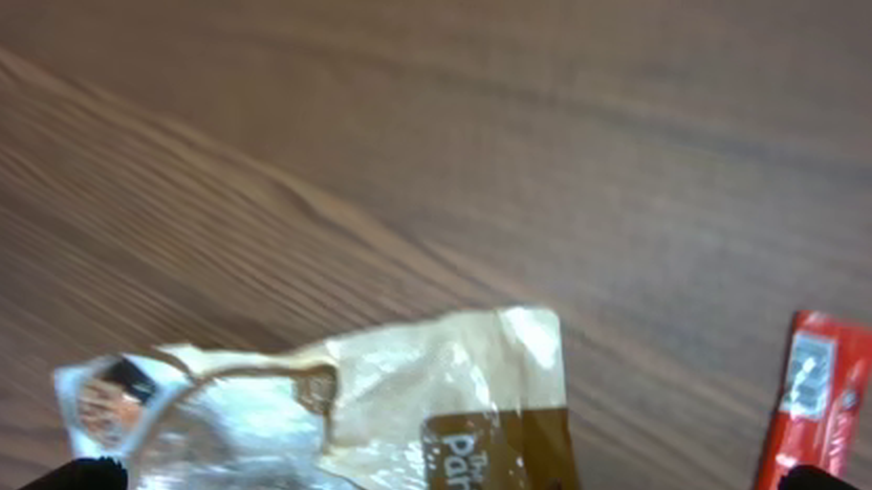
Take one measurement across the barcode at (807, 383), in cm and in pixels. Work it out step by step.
True size: about 3.2 cm
Edge pixels: (802, 415), (815, 336)
Size in pixels = sqrt((815 - 802)^2 + (415 - 336)^2) = 80 px
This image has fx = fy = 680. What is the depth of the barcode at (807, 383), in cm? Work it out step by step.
Depth = focal length * true size / size in pixels = 680 * 3.2 / 80 = 27.2 cm
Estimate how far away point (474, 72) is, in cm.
33.1
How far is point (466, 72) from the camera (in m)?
0.332
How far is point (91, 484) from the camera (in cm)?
8.8
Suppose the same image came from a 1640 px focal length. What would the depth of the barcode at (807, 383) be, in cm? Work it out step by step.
Depth = focal length * true size / size in pixels = 1640 * 3.2 / 80 = 65.6 cm
